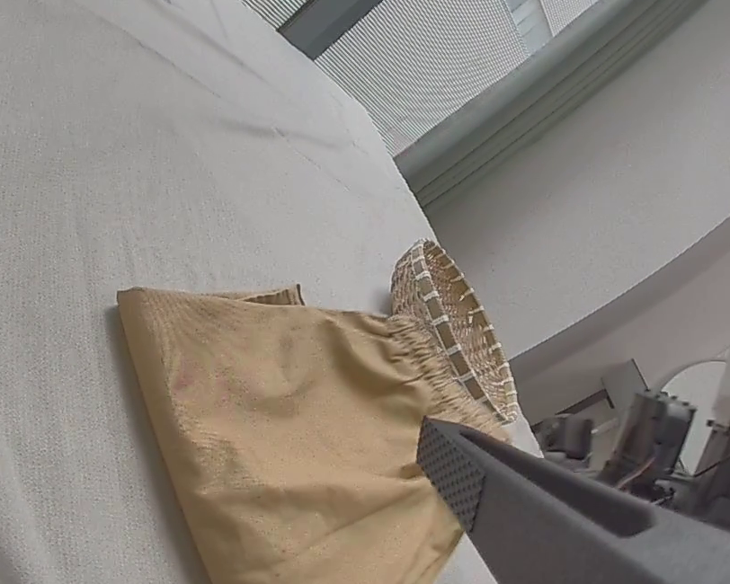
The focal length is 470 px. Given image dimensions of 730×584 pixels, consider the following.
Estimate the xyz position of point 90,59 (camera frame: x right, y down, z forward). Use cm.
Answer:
(-23.4, -20.6, 32.7)

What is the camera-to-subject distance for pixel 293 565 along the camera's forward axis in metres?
0.239

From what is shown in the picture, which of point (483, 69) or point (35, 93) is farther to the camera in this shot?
point (483, 69)

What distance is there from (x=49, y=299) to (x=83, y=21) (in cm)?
31.9

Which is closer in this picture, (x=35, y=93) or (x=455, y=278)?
(x=35, y=93)

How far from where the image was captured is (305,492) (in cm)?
26.2

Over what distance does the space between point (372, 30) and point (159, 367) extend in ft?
4.753

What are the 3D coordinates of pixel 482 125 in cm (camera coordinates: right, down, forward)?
(48.9, -63.1, 183.2)

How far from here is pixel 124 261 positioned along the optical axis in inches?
10.76

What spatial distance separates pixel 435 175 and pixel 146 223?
1778 millimetres

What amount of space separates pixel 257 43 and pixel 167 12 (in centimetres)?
35.7

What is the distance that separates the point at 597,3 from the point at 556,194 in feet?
2.550

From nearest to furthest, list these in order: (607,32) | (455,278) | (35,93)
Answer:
1. (35,93)
2. (455,278)
3. (607,32)

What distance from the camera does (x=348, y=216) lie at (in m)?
0.729

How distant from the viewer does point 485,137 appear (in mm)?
1899

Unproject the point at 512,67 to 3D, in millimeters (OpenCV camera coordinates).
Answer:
(646, -862, 1811)

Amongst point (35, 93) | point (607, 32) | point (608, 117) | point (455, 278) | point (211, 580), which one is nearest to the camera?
point (211, 580)

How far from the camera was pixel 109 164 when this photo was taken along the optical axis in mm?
297

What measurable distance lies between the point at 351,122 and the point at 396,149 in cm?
74.7

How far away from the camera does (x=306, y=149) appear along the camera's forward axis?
2.367 feet

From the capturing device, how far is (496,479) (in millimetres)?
83

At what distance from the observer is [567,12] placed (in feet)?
5.487

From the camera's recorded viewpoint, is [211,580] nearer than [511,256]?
Yes
